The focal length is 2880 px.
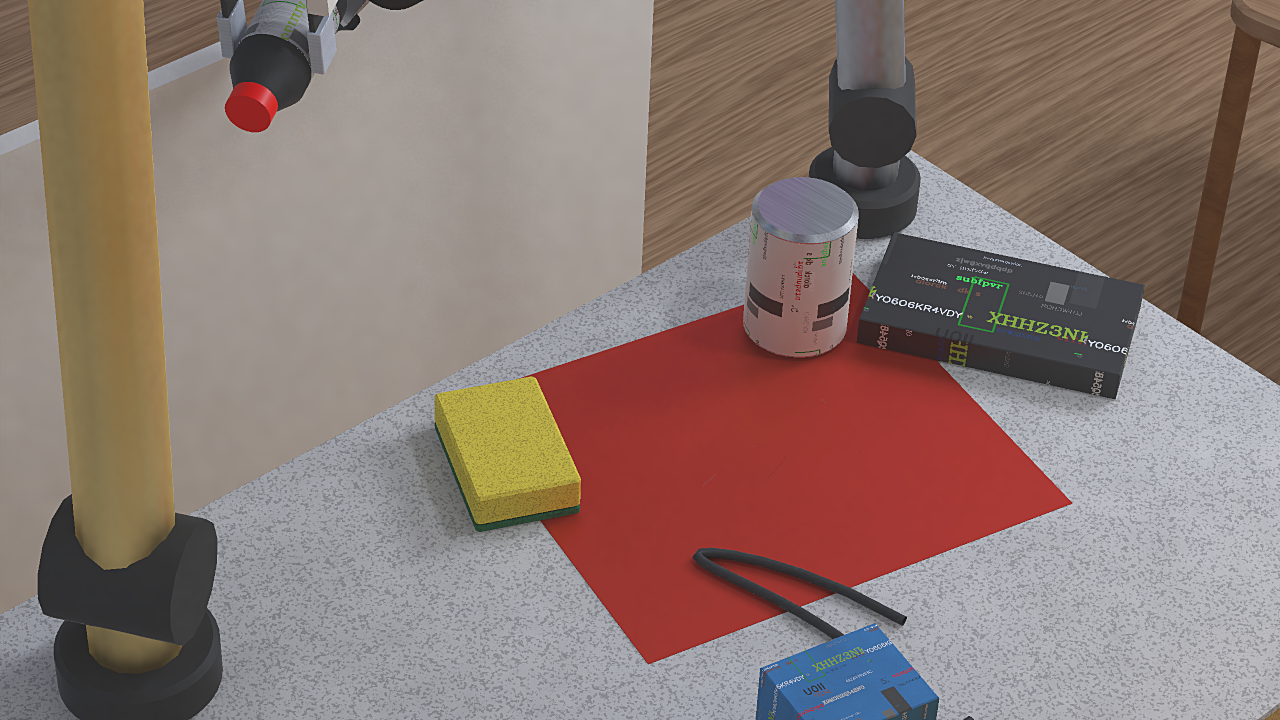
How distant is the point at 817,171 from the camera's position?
7.040ft

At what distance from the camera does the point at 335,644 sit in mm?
1806

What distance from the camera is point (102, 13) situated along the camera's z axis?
145.8cm

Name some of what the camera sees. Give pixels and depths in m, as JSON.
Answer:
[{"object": "can", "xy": [800, 267], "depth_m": 1.976}, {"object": "sponge", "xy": [507, 454], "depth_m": 1.900}]

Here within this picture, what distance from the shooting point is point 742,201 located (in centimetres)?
336.2

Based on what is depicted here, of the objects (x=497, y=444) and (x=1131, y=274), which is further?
(x=1131, y=274)

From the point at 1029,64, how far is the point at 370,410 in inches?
55.85

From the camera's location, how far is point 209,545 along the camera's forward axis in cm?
172.5

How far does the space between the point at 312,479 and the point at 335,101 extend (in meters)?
0.41

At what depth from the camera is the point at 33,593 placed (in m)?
2.27

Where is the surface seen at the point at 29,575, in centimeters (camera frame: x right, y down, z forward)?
(-47.9, 16.9, 226.0)

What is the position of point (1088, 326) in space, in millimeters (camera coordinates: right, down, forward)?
(317, -24, 2035)

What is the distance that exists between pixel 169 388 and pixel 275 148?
213mm

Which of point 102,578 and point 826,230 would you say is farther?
point 826,230

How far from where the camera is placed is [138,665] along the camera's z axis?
1.73 meters

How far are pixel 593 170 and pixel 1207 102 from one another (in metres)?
1.30

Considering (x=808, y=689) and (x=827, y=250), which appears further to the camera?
(x=827, y=250)

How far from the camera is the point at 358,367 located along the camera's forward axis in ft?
7.89
